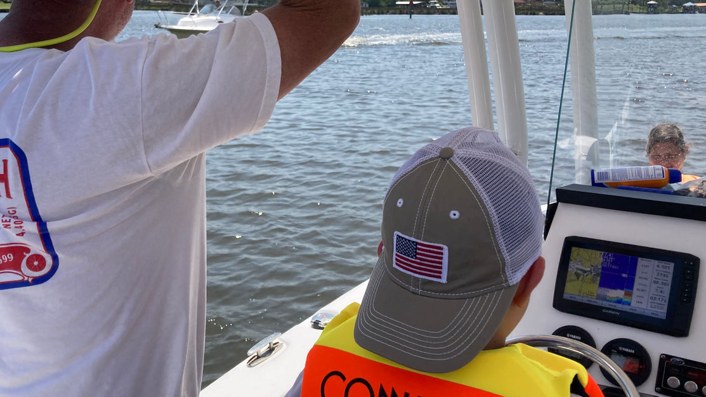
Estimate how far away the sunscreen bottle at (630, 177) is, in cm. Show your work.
Opposite edges: (591, 176), (681, 176)
Physical size ≈ 24.3 cm
Size in the image = 681 - 591 = 90 px
Focal length ≈ 670 px
Depth = focal length * physical size / size in the image = 670 * 24.3 / 90 = 180.9 cm
